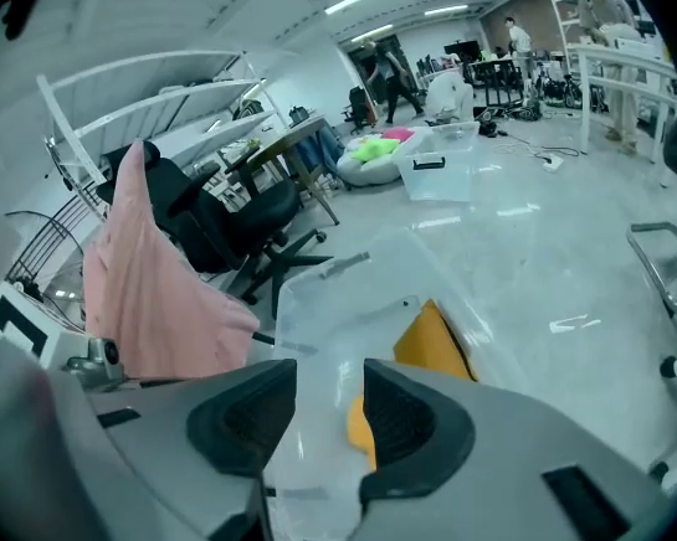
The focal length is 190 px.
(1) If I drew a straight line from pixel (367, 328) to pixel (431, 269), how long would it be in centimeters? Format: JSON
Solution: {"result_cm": 35.4}
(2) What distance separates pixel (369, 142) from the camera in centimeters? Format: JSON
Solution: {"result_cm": 121.8}
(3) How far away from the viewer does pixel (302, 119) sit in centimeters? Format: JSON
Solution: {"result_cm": 234.7}
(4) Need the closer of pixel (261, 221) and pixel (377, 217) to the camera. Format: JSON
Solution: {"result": "pixel (261, 221)"}
